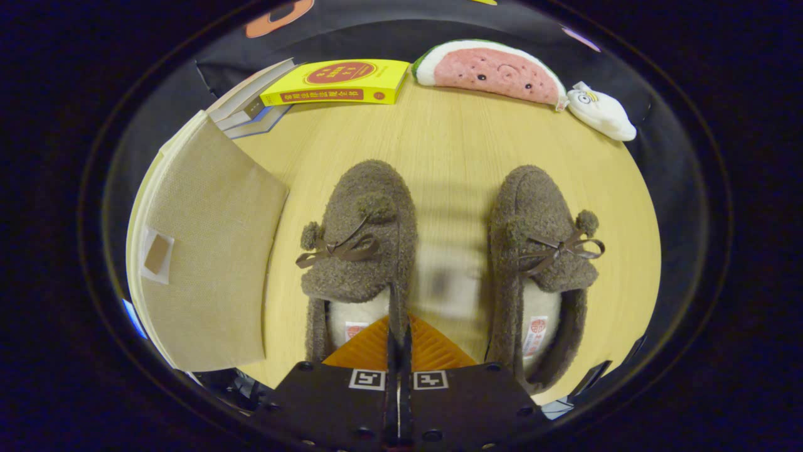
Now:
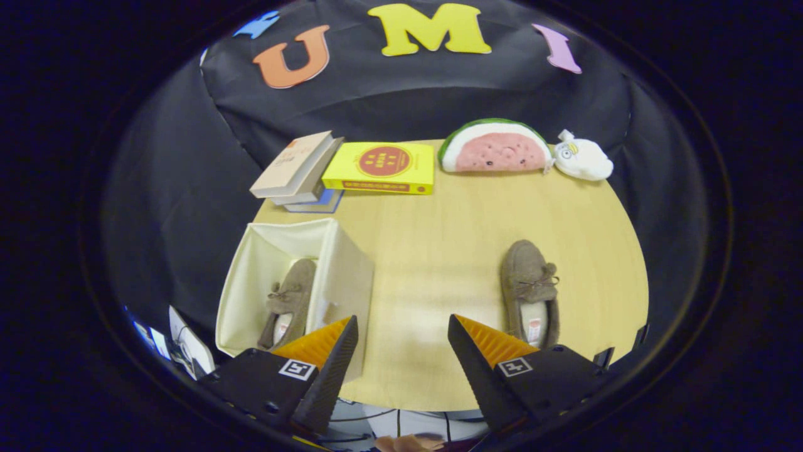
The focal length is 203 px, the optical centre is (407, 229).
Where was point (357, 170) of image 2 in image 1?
[302, 82]
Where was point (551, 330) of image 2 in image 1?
[563, 339]
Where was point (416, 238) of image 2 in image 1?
[355, 154]
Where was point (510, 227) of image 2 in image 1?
[507, 160]
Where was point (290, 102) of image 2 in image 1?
[263, 45]
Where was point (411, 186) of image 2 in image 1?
[365, 92]
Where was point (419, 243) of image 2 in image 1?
[357, 161]
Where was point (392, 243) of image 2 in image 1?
[319, 162]
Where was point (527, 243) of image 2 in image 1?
[539, 172]
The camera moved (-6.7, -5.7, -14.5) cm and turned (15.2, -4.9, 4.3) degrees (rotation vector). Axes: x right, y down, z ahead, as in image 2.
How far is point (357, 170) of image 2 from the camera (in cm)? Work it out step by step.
Match in image 1: (302, 82)
Lens distortion: too large to triangulate
Depth by eye ≈ 46.4 cm
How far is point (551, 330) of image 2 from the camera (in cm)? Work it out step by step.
Match in image 1: (563, 339)
Lens distortion: too large to triangulate
Depth by eye ≈ 19.6 cm
